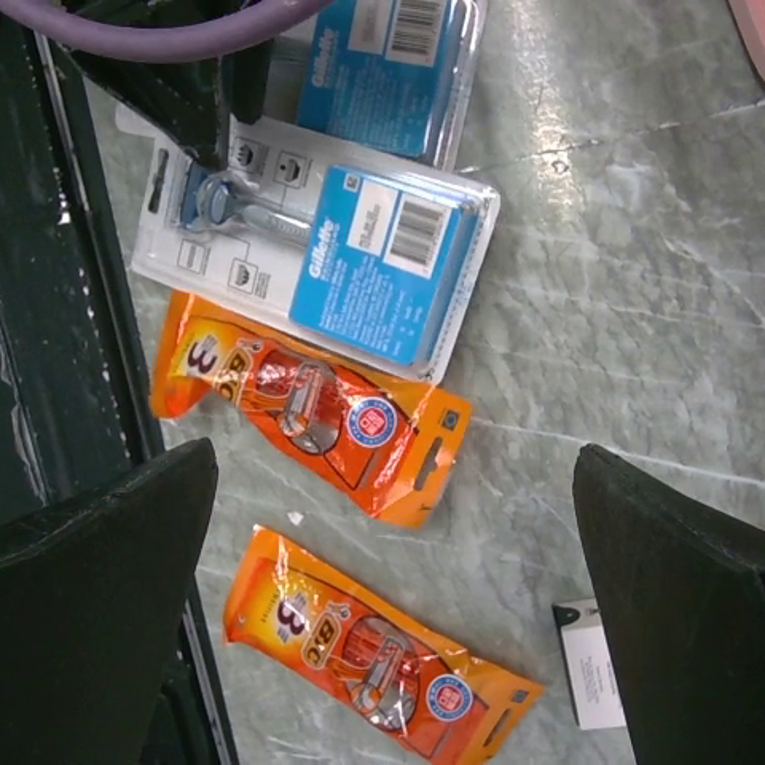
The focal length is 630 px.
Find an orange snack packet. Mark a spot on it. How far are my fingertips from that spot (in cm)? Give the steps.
Where the fingertips would meet: pixel (389, 457), depth ≈ 14.9 cm
Orange snack packet: pixel (443, 702), depth ≈ 34.2 cm
Ahead = object depth − fingertip depth = 34.2 − 14.9 = 19.3 cm
Right of the fingertips ≈ 2.3 cm
Down from the fingertips ≈ 15.9 cm
Distance = √(ahead² + right² + down²) = √(19.3² + 2.3² + 15.9²) = 25.1 cm
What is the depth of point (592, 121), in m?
0.320
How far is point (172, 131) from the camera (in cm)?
27.8
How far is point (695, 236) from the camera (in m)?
0.318
